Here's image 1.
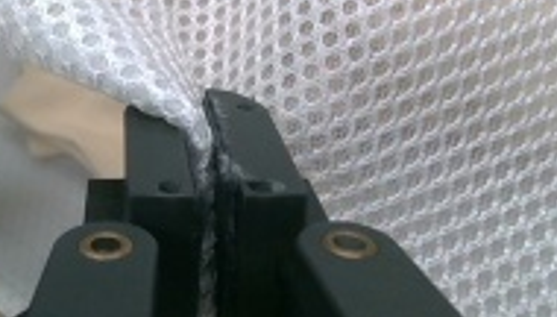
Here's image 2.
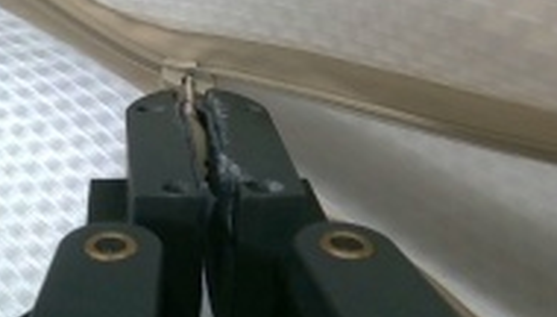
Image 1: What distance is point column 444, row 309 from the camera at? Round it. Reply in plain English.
7 centimeters or so.
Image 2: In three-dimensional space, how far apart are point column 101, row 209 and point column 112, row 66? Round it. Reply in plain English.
About 5 centimeters, straight-line.
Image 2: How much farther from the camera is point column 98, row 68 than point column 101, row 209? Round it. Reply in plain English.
Something like 4 centimeters.
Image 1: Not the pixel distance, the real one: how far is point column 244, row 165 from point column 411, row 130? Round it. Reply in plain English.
That's roughly 7 centimeters.
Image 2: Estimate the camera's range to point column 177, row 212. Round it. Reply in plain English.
The depth is 8 centimeters.
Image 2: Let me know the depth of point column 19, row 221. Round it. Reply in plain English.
11 centimeters.
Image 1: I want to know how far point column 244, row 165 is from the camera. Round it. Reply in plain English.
The depth is 8 centimeters.
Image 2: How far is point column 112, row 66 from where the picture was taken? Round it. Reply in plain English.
It's about 12 centimeters away.
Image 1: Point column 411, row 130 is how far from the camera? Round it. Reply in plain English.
Around 14 centimeters.
